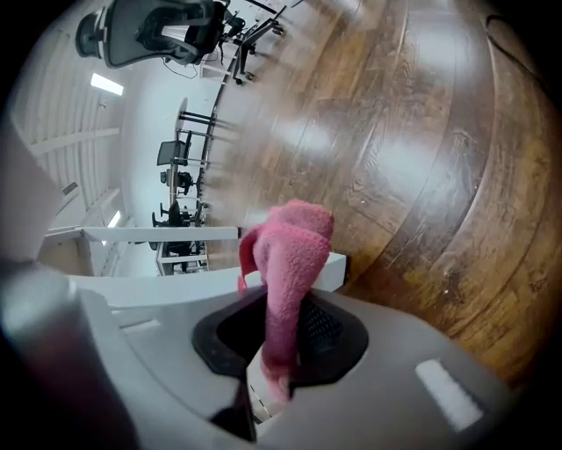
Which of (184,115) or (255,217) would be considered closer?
(255,217)

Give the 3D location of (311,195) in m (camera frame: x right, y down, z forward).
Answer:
(0.056, -0.054, 0.263)

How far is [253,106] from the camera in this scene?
0.561 meters

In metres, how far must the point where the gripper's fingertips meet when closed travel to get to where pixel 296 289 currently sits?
0.033

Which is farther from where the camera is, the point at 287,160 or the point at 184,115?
the point at 184,115

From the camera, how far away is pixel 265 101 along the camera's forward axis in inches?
17.57

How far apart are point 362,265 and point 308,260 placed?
0.506 ft

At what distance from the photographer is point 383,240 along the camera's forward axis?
0.524ft

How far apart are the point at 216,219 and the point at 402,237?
1296 mm

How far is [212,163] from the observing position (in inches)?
66.62

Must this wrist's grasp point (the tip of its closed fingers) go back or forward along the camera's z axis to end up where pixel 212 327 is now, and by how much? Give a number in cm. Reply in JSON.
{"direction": "back", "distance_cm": 6.0}

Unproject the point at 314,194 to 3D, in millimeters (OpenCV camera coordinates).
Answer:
(62, -55, 257)

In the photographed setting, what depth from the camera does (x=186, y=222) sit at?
1944 mm

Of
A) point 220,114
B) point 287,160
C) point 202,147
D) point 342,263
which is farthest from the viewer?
point 202,147

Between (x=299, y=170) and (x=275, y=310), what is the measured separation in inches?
11.00

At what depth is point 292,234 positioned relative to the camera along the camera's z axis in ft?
0.285

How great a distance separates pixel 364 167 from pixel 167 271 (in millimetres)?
2797

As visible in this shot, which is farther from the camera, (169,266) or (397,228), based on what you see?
(169,266)

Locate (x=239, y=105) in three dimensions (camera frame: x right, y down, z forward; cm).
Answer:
(-34.6, -91.4, 80.7)

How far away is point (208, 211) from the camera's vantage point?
168.3cm

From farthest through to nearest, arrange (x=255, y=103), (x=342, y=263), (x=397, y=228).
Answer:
(x=255, y=103)
(x=342, y=263)
(x=397, y=228)

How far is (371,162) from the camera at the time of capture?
167mm

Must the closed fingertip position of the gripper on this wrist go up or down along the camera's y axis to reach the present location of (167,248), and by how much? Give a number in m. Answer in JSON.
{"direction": "down", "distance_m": 0.416}

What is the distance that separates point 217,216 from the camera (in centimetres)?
112.7

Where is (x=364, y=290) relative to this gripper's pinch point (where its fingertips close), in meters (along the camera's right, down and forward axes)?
(0.134, 0.054, 0.070)

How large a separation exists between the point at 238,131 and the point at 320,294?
3.161 ft

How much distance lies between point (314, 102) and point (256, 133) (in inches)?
12.81
